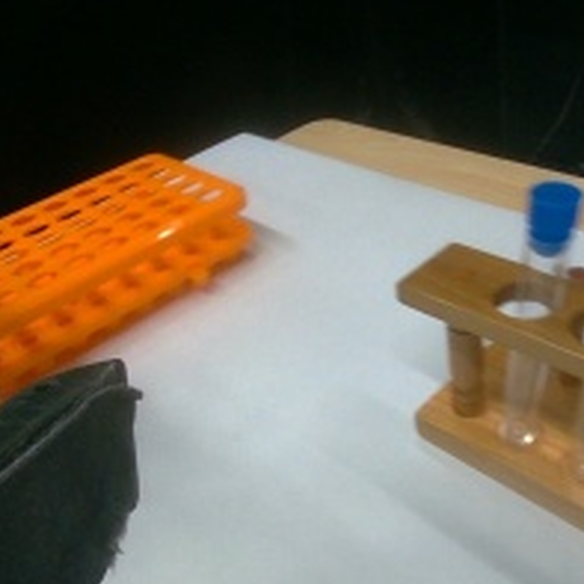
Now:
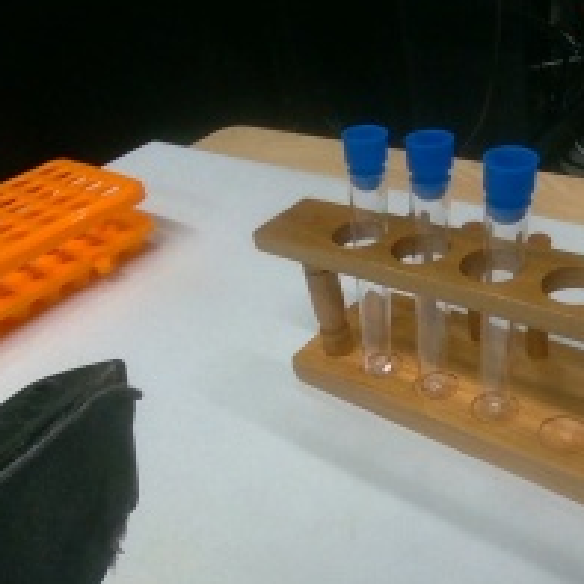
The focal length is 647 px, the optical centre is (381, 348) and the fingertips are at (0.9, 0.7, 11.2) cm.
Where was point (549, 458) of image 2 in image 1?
out of view
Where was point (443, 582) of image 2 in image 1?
out of view
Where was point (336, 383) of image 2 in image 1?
[465, 448]
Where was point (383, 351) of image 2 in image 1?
[524, 419]
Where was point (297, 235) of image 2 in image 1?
[449, 293]
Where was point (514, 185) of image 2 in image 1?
out of view
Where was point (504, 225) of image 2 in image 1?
out of view
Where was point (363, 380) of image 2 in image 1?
[499, 451]
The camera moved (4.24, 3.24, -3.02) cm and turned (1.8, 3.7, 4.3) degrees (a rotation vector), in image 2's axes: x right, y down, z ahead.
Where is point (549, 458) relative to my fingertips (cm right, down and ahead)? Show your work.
Same point in image 1: out of view, so can't triangulate
Estimated depth ≈ 24.3 cm
Right of the camera = (x - centre x) × depth / focal length = (549 - 381) × 24.3 / 647 = 6.3 cm
Down from the camera = (y - centre y) × depth / focal length = (458 - 348) × 24.3 / 647 = 4.1 cm
Offset = (right, down, depth) - fingertips = (6.3, 4.1, 24.3) - (0.9, 0.7, 11.2) = (5.4, 3.4, 13.1) cm
Would closing now pinch that exact spot? no
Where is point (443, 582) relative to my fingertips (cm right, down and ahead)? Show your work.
Same point in image 1: out of view, so can't triangulate
Estimated depth ≈ 22.7 cm
Right of the camera = (x - centre x) × depth / focal length = (443 - 381) × 22.7 / 647 = 2.2 cm
Down from the camera = (y - centre y) × depth / focal length = (582 - 348) × 22.7 / 647 = 8.2 cm
Offset = (right, down, depth) - fingertips = (2.2, 8.2, 22.7) - (0.9, 0.7, 11.2) = (1.3, 7.5, 11.5) cm
Would closing now pinch that exact spot? no
